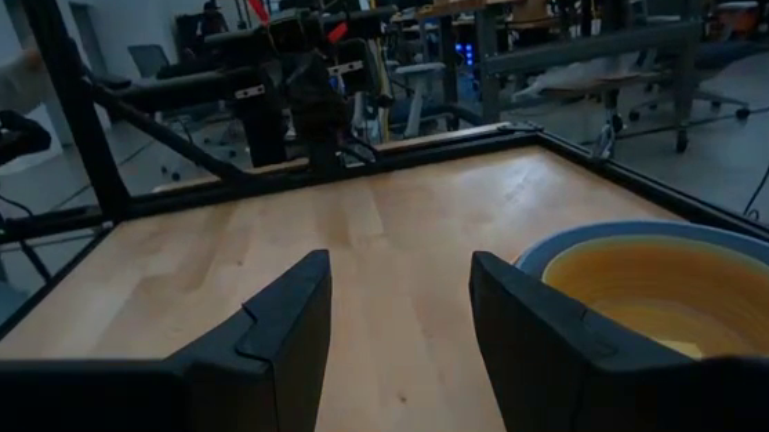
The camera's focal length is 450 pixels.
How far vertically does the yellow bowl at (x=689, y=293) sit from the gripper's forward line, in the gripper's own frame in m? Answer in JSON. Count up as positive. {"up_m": -0.109}
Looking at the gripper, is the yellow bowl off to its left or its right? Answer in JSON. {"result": "right"}
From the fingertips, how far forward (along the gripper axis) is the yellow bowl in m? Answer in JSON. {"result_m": 0.157}
